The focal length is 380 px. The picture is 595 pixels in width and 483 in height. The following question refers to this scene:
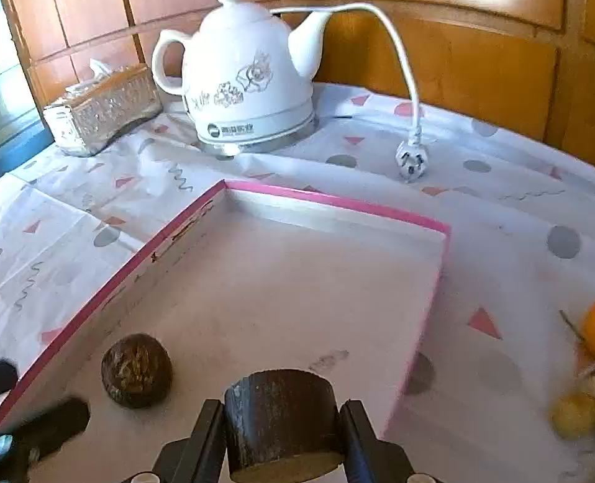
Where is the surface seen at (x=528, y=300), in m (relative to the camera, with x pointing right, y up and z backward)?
(0.158, -0.033, -0.225)

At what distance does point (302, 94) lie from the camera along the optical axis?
1.351ft

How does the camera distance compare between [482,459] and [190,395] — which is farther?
[190,395]

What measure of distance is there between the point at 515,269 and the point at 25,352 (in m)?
0.366

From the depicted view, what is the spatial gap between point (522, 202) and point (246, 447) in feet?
1.066

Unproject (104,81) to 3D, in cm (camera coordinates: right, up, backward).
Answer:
(-29.4, 26.5, -51.2)

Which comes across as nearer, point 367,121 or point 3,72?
point 367,121

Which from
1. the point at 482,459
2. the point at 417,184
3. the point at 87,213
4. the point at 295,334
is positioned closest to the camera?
the point at 482,459

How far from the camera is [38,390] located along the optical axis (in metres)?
0.178

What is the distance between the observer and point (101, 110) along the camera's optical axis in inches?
20.18

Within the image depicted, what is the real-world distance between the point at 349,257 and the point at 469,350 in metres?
0.103

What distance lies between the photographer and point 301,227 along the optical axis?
0.961 feet

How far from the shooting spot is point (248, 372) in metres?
0.198

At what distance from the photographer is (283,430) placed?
0.092 metres

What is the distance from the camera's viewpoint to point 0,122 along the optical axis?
9.498 ft

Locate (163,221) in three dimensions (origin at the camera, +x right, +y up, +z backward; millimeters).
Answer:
(-120, 21, -330)

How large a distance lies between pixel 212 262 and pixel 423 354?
0.158 meters

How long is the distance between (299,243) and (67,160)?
1.565ft

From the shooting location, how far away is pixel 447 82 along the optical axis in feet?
1.326

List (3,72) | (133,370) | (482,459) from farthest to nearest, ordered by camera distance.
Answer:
(3,72), (133,370), (482,459)

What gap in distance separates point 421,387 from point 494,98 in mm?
351

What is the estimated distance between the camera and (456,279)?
0.795 ft

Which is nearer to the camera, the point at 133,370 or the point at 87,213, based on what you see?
the point at 133,370
